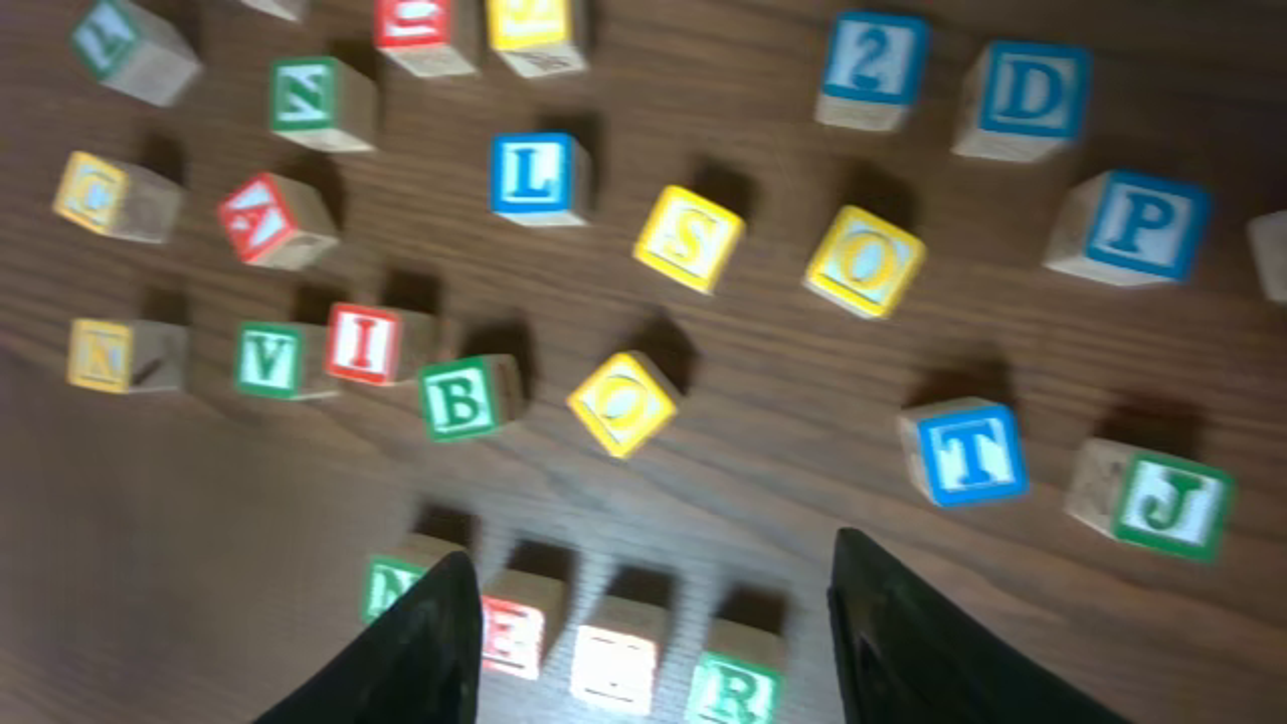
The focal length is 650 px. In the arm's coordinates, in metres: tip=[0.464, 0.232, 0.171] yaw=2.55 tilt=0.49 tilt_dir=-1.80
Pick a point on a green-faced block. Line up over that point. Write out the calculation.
Green-faced block: pixel (1177, 493)
Where the gripper would land: (720, 457)
Gap right in the picture ≈ 0.149 m
Gap up in the picture ≈ -0.003 m
Picture right, in the arm's axes = (cos(yaw), sin(yaw)) = (cos(2.55), sin(2.55)) = (-0.830, 0.558)
Picture up, in the arm's axes = (-sin(yaw), cos(yaw)) = (-0.558, -0.830)
Move = gap right · picture right + gap up · picture up = 0.149 · (-0.830, 0.558) + (-0.003) · (-0.558, -0.830) = (-0.122, 0.086) m
Target = tip + move = (0.464, 0.232) + (-0.122, 0.086) = (0.342, 0.318) m
Length of the move = √((-0.122)² + 0.086²) = 0.149 m
Lined up before moving (within 0.02 m)? 0.149 ≥ 0.02, so no
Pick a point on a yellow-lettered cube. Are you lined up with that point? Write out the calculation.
Yellow-lettered cube: pixel (690, 238)
Where the gripper would land: (720, 457)
Gap right in the picture ≈ -0.008 m
Gap up in the picture ≈ 0.083 m
Picture right, in the arm's axes = (cos(yaw), sin(yaw)) = (cos(2.55), sin(2.55)) = (-0.830, 0.558)
Picture up, in the arm's axes = (-sin(yaw), cos(yaw)) = (-0.558, -0.830)
Move = gap right · picture right + gap up · picture up = -0.008 · (-0.830, 0.558) + 0.083 · (-0.558, -0.830) = (-0.040, -0.073) m
Target = tip + move = (0.464, 0.232) + (-0.040, -0.073) = (0.424, 0.159) m
Length of the move = √((-0.040)² + (-0.073)²) = 0.083 m
Lined up (within 0.02 m)? 0.083 ≥ 0.02, so no
